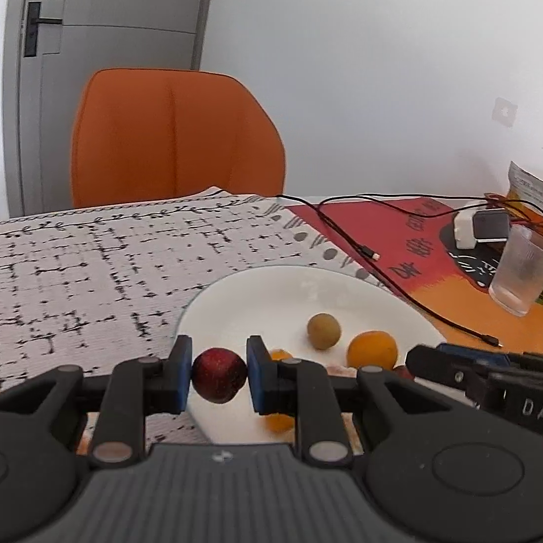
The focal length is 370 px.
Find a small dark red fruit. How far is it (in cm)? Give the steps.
Pixel: (218, 374)
Edge pixels: (197, 357), (238, 391)
Apparent size = √((238 − 197)² + (391 − 357)²) = 53 px
Real size ≈ 1.9 cm
Distance from the camera = focal length × real size ÷ apparent size = 370 × 1.9 ÷ 53 = 13.3 cm
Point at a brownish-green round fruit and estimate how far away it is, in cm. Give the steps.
Pixel: (323, 330)
Edge pixels: (308, 341), (337, 321)
Apparent size = √((337 − 308)² + (341 − 321)²) = 35 px
Real size ≈ 2.6 cm
Distance from the camera = focal length × real size ÷ apparent size = 370 × 2.6 ÷ 35 = 27.5 cm
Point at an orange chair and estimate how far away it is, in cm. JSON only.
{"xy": [174, 138], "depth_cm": 73.1}
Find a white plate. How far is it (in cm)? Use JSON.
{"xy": [275, 278], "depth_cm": 29.3}
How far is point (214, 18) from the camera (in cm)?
139.4
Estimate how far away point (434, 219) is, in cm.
61.4
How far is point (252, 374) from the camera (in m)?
0.12
